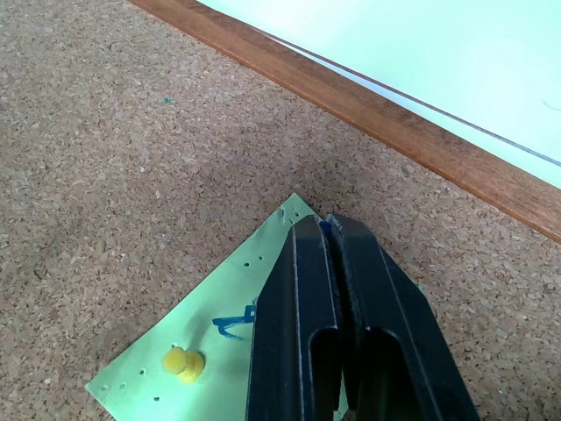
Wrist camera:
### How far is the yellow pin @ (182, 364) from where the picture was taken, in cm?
I'd estimate 9.0 cm.

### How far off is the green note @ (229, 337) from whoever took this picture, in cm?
10.1 cm, roughly.

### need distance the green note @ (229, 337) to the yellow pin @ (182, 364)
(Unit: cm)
It's about 1.6 cm.

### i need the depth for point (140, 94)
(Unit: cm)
Looks like 14.6 cm.

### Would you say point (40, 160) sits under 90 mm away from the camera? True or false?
False

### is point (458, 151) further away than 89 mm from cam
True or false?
True

